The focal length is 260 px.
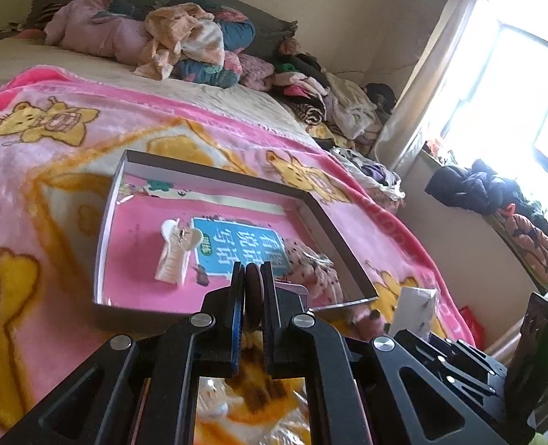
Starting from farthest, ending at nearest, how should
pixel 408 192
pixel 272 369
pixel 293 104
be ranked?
1. pixel 408 192
2. pixel 293 104
3. pixel 272 369

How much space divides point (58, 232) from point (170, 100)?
51.1 cm

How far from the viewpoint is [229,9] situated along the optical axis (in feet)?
3.43

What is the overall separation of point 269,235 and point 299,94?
1.47m

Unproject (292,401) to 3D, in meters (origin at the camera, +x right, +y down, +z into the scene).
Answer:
(0.020, 0.157, 0.186)

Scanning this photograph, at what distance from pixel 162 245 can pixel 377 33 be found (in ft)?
9.18

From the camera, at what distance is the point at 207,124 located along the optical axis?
1.818 feet

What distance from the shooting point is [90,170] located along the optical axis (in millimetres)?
270

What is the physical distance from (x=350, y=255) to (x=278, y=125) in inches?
29.52

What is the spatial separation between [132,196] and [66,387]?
0.914 ft

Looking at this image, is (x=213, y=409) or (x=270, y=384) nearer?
(x=213, y=409)

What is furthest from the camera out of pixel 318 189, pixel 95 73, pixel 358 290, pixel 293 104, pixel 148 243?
pixel 293 104

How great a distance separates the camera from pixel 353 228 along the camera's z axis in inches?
19.96

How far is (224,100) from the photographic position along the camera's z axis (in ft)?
3.01

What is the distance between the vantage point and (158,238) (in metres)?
0.25

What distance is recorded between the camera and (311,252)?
1.039 feet

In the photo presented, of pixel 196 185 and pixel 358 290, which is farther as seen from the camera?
pixel 196 185

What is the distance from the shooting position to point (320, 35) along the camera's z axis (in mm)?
1867

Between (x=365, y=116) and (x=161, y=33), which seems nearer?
(x=161, y=33)

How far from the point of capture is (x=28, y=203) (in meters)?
0.18

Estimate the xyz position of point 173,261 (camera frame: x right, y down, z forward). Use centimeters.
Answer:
(-8.6, 3.5, 21.1)

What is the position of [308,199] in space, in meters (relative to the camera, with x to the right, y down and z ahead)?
(0.059, -0.039, 0.436)

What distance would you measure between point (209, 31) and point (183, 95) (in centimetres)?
43.4
